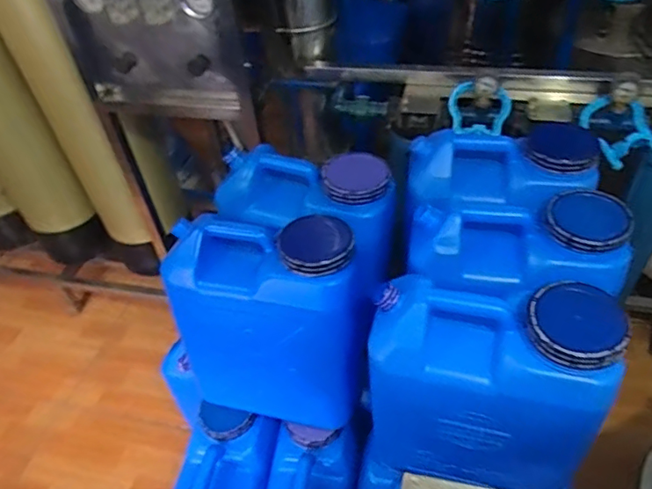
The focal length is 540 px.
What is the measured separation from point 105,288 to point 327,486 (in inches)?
52.58

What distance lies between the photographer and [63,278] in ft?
6.707

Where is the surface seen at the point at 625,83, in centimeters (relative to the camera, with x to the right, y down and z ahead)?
(56.1, -30.3, 101.0)

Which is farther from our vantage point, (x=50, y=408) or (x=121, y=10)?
(x=50, y=408)

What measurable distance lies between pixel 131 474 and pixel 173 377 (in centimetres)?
44.5

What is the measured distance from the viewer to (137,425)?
5.659 ft

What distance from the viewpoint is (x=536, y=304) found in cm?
70.2

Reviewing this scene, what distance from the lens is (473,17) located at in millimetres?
2159

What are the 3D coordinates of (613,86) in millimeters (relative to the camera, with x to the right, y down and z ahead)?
(548, -300, 1024)

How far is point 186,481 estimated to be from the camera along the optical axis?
3.544 feet

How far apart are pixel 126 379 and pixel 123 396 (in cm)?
6.2

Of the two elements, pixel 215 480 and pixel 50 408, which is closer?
pixel 215 480

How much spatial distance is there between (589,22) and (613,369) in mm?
1137

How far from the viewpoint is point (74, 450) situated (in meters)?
1.650

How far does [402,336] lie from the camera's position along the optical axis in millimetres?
729

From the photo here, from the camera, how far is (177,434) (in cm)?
169.1

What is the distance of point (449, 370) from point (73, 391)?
1516mm

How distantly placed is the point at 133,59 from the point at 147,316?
1073 millimetres

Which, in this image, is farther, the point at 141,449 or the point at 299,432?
the point at 141,449

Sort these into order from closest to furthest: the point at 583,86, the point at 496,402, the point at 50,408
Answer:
the point at 496,402 → the point at 583,86 → the point at 50,408

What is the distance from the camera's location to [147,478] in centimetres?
151.1

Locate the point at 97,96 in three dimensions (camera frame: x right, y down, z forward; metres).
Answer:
(-0.514, -0.332, 1.208)

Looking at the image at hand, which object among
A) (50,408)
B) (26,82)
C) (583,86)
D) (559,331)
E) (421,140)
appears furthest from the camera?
(50,408)
